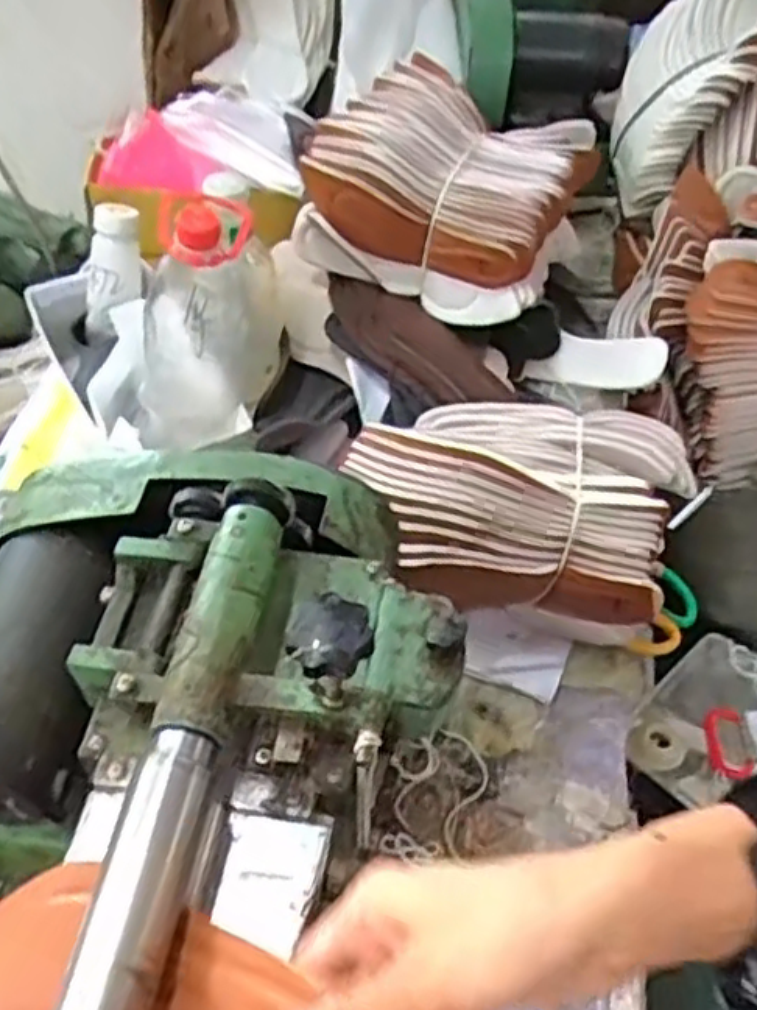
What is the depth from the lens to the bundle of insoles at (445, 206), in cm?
100.8
